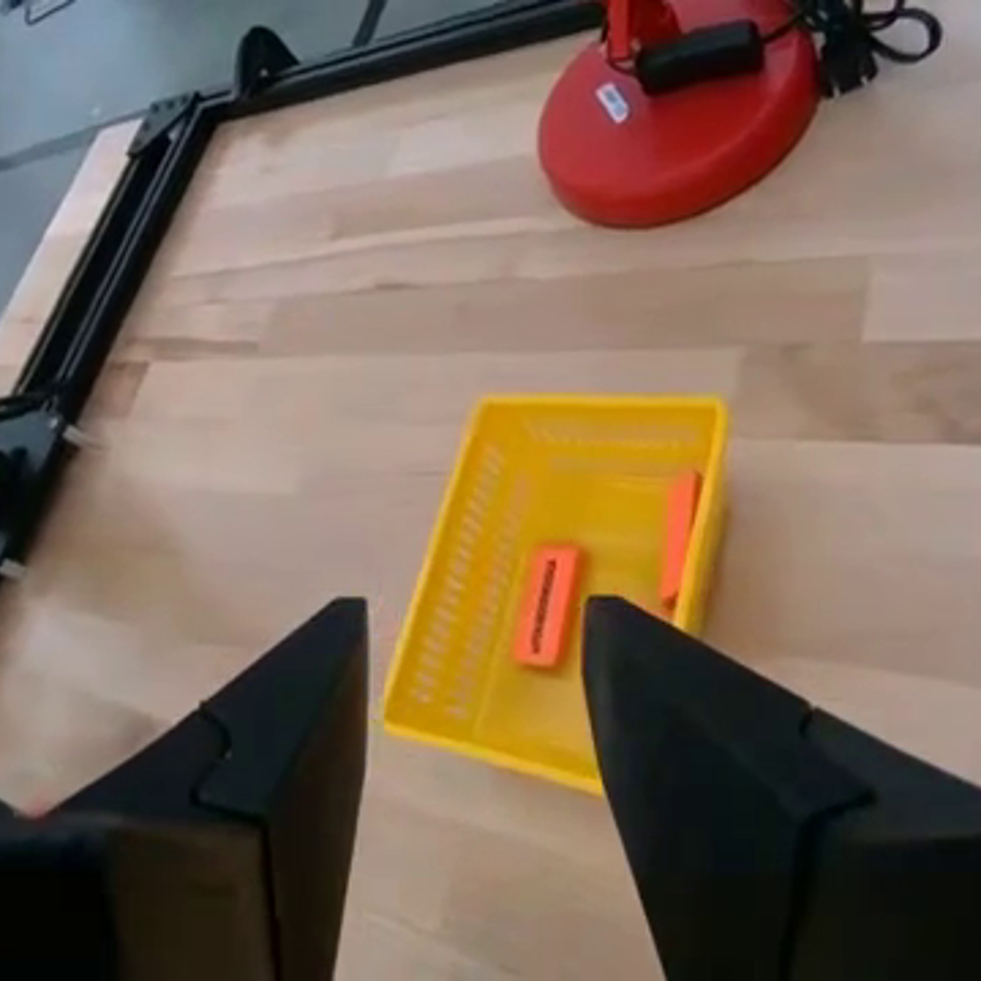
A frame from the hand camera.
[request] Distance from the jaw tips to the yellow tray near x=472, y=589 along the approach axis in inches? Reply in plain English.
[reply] Still 10.1 in.
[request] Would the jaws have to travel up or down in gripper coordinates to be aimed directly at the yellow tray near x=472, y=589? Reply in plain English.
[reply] The gripper should go down.
